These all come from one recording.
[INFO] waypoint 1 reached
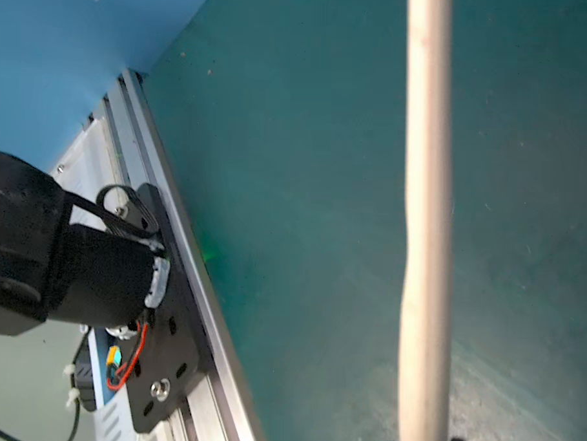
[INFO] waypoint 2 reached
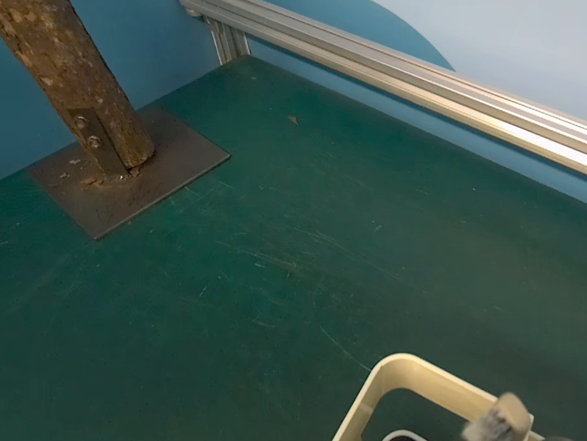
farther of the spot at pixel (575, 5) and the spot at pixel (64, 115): spot at pixel (64, 115)
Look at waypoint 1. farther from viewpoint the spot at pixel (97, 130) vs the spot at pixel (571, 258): spot at pixel (97, 130)
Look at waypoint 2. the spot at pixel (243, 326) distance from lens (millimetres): 367
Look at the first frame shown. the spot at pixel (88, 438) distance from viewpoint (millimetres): 382
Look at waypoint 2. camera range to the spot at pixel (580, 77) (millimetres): 345
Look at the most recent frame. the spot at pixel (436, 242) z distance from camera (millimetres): 387
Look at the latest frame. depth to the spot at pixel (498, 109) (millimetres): 377
